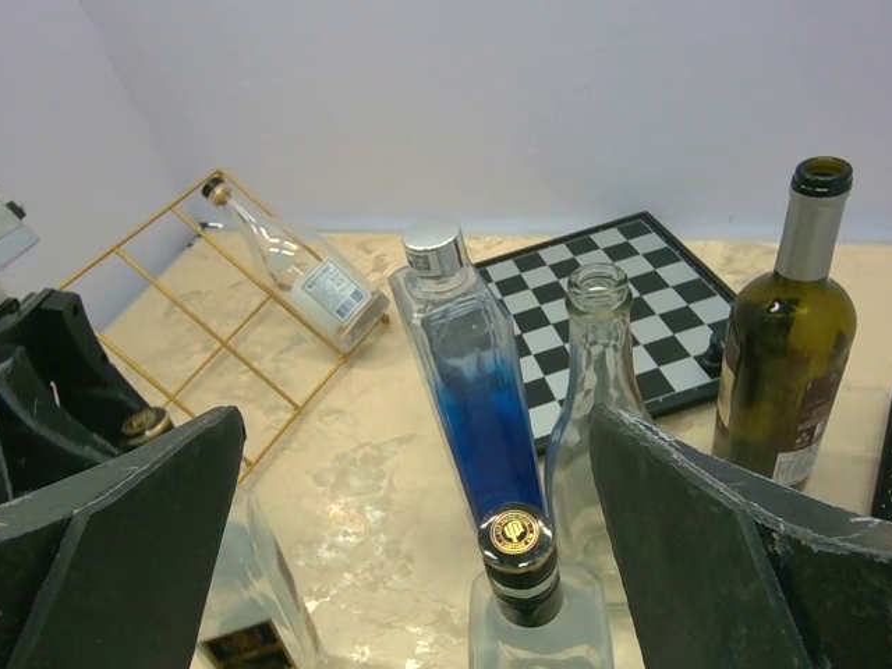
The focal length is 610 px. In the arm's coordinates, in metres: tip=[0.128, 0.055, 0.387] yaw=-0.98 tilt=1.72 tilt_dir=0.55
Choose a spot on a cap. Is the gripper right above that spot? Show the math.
Cap: at (432, 237)
Where the gripper would land: below the picture
Offset right in the picture: about -0.001 m
Offset up in the picture: about 0.200 m
Picture right, in the arm's axes = (cos(yaw), sin(yaw)) = (cos(-0.98), sin(-0.98)) = (0.557, -0.830)
Picture up, in the arm's axes = (-sin(yaw), cos(yaw)) = (0.830, 0.557)
Move = offset right * picture right + offset up * picture up = -0.001 * (0.557, -0.830) + 0.200 * (0.830, 0.557) = (0.165, 0.112) m
Goal = tip + move = (0.128, 0.055) + (0.165, 0.112) = (0.293, 0.167) m
Distance to move = sqrt(0.165^2 + 0.112^2) = 0.199 m
Lined up (within 0.02 m)? 0.199 >= 0.02, so no
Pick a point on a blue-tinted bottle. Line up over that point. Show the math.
Blue-tinted bottle: at (456, 319)
Where the gripper would land: below the picture
Offset right in the picture: about 0.002 m
Offset up in the picture: about 0.183 m
Picture right, in the arm's axes = (cos(yaw), sin(yaw)) = (cos(-0.98), sin(-0.98)) = (0.557, -0.830)
Picture up, in the arm's axes = (-sin(yaw), cos(yaw)) = (0.830, 0.557)
Move = offset right * picture right + offset up * picture up = 0.002 * (0.557, -0.830) + 0.183 * (0.830, 0.557) = (0.153, 0.100) m
Goal = tip + move = (0.128, 0.055) + (0.153, 0.100) = (0.281, 0.155) m
Distance to move = sqrt(0.153^2 + 0.100^2) = 0.183 m
Lined up already (within 0.02 m)? 0.183 >= 0.02, so no
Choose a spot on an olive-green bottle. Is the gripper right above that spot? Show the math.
Olive-green bottle: at (793, 314)
Where the gripper would land: below the picture
Offset right in the picture: about 0.204 m
Offset up in the picture: about 0.204 m
Picture right, in the arm's axes = (cos(yaw), sin(yaw)) = (cos(-0.98), sin(-0.98)) = (0.557, -0.830)
Picture up, in the arm's axes = (-sin(yaw), cos(yaw)) = (0.830, 0.557)
Move = offset right * picture right + offset up * picture up = 0.204 * (0.557, -0.830) + 0.204 * (0.830, 0.557) = (0.283, -0.056) m
Goal = tip + move = (0.128, 0.055) + (0.283, -0.056) = (0.411, -0.001) m
Distance to move = sqrt(0.283^2 + (-0.056)^2) = 0.288 m
Lined up (within 0.02 m)? 0.288 >= 0.02, so no
